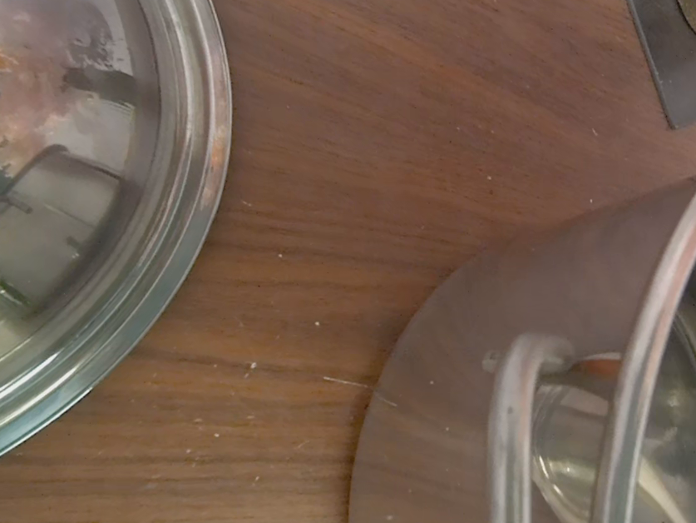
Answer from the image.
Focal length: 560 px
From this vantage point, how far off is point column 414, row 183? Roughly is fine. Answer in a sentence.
In this image, the depth of point column 414, row 183 is roughly 11 inches.

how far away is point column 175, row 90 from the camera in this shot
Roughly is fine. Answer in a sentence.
The distance from the camera to point column 175, row 90 is 10 inches.

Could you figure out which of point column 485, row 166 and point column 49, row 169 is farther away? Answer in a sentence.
Checking point column 485, row 166 against point column 49, row 169, the farther from the camera turns out to be point column 485, row 166.

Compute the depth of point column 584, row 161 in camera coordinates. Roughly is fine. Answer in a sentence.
Measured from the camera, point column 584, row 161 is 13 inches away.

